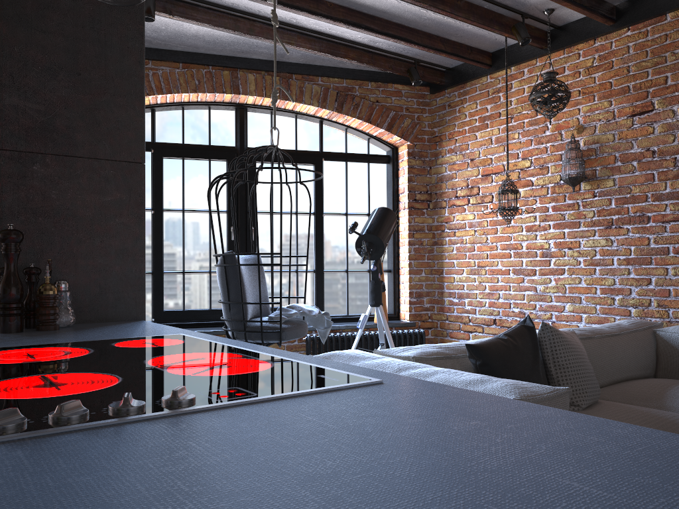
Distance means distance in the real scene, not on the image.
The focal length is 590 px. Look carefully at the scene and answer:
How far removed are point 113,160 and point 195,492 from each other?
1.61 meters

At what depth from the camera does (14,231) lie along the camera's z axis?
152cm

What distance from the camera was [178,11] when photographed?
12.3 ft

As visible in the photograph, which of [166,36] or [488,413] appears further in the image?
[166,36]

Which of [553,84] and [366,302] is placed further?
[366,302]

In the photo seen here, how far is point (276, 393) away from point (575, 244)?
12.7 ft

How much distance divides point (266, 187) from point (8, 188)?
4152 cm

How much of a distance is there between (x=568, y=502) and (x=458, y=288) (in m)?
4.76

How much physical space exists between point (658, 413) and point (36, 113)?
2.55 meters

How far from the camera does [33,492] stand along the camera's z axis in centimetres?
42

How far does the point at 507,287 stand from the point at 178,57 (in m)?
3.17

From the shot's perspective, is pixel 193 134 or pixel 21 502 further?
pixel 193 134

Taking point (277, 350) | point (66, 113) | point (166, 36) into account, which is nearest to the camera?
point (277, 350)

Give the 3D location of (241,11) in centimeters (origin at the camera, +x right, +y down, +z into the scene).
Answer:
(-66, -165, 392)

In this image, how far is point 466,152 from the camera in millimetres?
5005

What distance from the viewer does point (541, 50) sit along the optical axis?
435 centimetres

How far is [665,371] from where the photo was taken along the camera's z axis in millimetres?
3317

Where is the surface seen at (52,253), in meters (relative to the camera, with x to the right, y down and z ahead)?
(-0.84, -0.01, 1.72)

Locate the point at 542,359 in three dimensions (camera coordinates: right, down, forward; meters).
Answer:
(0.89, 0.44, 2.56)

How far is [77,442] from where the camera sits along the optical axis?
544mm

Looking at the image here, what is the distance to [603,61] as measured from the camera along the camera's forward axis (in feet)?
13.2

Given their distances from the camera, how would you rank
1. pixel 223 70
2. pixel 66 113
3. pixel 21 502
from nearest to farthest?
pixel 21 502 → pixel 66 113 → pixel 223 70

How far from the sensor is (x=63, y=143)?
1742mm
